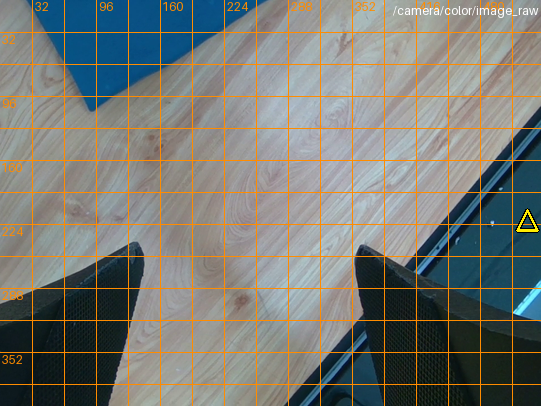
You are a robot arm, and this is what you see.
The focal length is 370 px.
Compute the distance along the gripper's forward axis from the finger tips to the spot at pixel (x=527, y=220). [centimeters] Approximately 16.5 cm.
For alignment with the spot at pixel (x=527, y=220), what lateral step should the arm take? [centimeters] It comes to 30.5 cm right.
